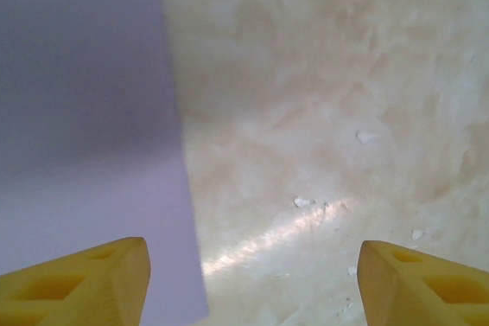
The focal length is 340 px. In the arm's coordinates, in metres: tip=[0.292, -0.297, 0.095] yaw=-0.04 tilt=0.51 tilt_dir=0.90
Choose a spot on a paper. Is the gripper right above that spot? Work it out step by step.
Paper: pixel (76, 113)
Going straight down, the gripper lands at: (202, 193)
Offset right in the image ~ -0.057 m
Offset up in the image ~ 0.040 m
Image right, in the arm's axes = (cos(yaw), sin(yaw)) = (cos(-0.04), sin(-0.04)) = (0.999, -0.040)
Image up, in the arm's axes = (-sin(yaw), cos(yaw)) = (0.040, 0.999)
Move = offset right * image right + offset up * image up = -0.057 * (0.999, -0.040) + 0.040 * (0.040, 0.999) = (-0.055, 0.042) m
Target = tip + move = (0.292, -0.297) + (-0.055, 0.042) = (0.237, -0.255) m
Distance to move = sqrt((-0.055)**2 + 0.042**2) = 0.069 m
Lined up (within 0.02 m)? 0.069 >= 0.02, so no
